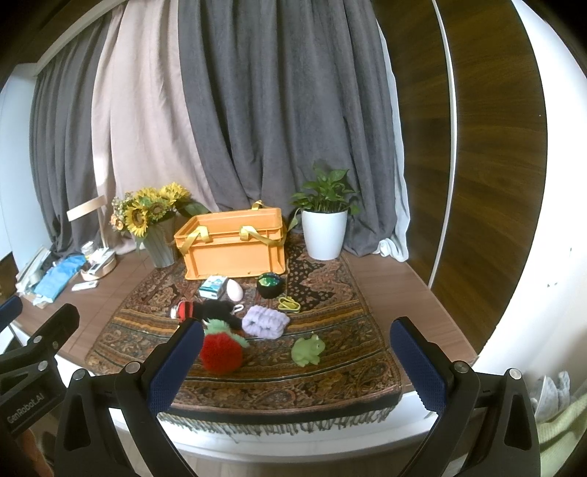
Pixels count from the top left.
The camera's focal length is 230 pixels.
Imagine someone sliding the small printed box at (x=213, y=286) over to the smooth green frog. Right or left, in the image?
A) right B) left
A
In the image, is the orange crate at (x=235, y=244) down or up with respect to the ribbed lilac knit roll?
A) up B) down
A
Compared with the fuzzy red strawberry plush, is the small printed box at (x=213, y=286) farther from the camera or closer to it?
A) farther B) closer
A
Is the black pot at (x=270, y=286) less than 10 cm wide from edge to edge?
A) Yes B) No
A
